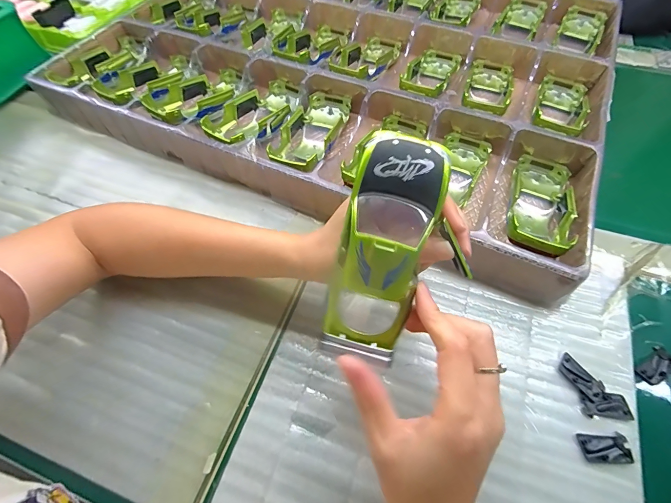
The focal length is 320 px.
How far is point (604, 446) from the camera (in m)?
0.226
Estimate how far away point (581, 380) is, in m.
0.250
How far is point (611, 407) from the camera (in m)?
0.239
